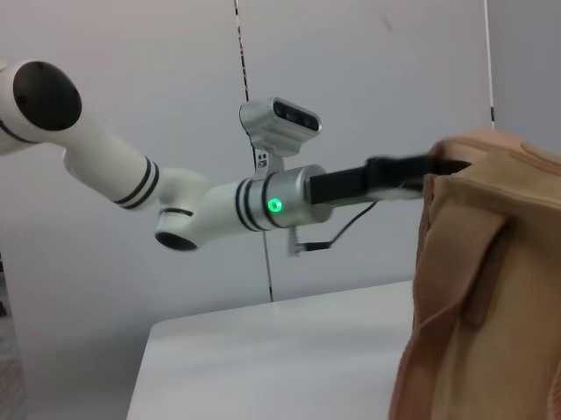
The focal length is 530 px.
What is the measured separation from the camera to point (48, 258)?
2.713ft

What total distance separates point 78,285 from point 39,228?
0.106 m

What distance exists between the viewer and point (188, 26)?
0.837m

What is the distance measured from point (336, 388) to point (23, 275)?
0.533 meters

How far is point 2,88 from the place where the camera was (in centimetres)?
45.0

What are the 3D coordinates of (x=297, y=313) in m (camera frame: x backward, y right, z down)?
(-0.814, 0.017, 0.158)

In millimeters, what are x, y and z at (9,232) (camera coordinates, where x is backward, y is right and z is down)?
(-811, -419, 32)

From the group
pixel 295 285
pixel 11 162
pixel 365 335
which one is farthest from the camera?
pixel 295 285

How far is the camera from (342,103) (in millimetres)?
901

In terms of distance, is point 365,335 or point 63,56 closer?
point 365,335

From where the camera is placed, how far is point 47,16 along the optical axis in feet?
2.613

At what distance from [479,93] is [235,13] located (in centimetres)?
44.5

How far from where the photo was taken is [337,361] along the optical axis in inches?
24.75

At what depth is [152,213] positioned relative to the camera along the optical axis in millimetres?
850

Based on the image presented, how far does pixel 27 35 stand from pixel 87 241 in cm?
31.9

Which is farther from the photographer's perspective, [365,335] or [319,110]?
[319,110]

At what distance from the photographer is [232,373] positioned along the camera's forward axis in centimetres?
62.8

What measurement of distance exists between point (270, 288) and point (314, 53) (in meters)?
0.402

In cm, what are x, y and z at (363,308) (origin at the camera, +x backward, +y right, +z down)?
(-80.7, 11.7, 14.8)

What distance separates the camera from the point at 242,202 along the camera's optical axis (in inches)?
21.47

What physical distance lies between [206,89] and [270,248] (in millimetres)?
284

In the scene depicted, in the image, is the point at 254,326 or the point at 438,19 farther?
the point at 438,19

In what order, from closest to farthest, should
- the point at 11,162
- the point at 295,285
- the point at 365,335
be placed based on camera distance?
the point at 365,335 < the point at 11,162 < the point at 295,285
